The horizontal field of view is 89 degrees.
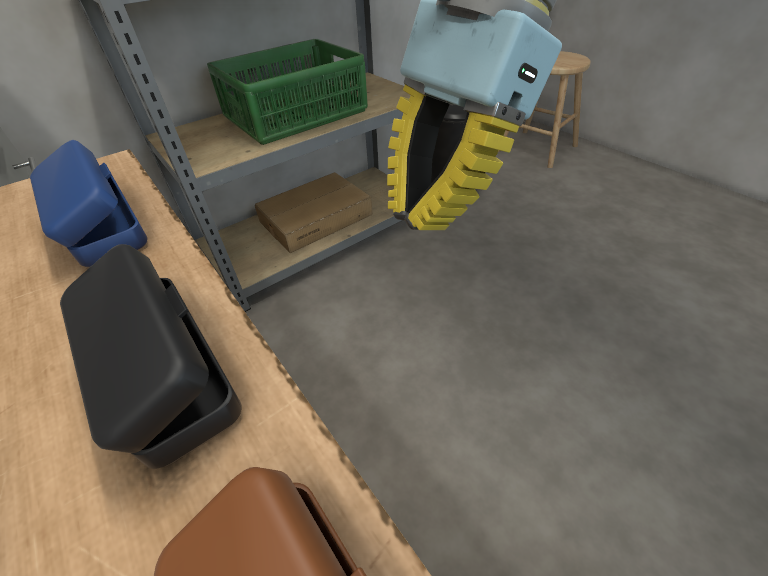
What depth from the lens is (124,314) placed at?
287mm

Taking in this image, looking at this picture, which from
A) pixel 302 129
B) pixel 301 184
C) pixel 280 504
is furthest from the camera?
pixel 301 184

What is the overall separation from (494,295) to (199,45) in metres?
1.268

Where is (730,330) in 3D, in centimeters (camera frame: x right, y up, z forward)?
(111.6, -13.7, 126.4)

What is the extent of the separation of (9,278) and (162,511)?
0.359 metres

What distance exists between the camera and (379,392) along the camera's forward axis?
115.7cm

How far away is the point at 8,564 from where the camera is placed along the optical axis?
0.243m

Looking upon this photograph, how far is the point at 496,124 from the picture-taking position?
0.767 feet

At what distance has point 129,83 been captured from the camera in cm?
117.0

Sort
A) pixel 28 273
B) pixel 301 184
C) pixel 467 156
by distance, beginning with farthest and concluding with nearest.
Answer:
pixel 301 184
pixel 28 273
pixel 467 156

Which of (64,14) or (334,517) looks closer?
(334,517)

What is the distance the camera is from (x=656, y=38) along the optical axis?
1794mm

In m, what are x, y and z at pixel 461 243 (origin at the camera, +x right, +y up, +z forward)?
(0.323, 0.185, 1.635)

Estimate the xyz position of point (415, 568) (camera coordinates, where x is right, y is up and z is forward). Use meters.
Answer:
(0.019, -0.167, 0.233)

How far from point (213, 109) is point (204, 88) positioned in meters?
0.069

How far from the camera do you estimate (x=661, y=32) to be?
5.806 ft

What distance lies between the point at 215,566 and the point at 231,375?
6.75 inches

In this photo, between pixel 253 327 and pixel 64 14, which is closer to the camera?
pixel 253 327

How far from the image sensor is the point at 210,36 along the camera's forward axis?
1234mm

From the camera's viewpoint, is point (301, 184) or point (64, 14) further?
point (301, 184)

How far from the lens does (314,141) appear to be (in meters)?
1.210

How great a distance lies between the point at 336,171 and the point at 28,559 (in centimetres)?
172.1

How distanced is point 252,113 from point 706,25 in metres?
1.901
